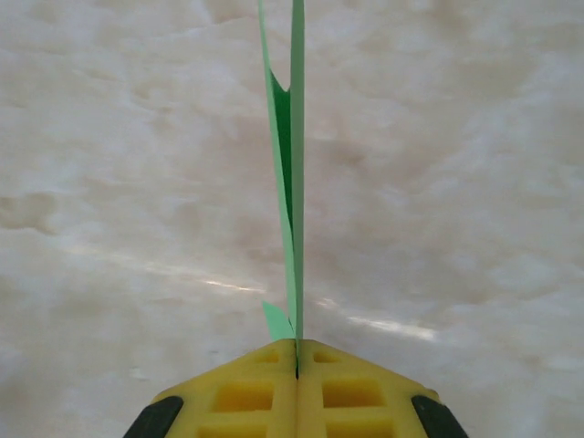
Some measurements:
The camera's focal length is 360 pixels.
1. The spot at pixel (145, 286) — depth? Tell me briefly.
Somewhere near 22.7 centimetres.
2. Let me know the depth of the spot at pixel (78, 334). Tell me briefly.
Roughly 22.2 centimetres from the viewpoint.
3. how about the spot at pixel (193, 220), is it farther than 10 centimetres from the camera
yes
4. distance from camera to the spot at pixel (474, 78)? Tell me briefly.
25.1 centimetres.
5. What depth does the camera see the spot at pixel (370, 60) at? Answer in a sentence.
It's about 25.3 centimetres away.
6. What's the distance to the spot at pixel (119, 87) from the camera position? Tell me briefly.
Roughly 25.0 centimetres from the viewpoint.
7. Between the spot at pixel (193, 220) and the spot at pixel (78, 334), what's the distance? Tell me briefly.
10.0 centimetres or so.
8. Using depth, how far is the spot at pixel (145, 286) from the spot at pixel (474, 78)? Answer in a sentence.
My estimate is 26.4 centimetres.
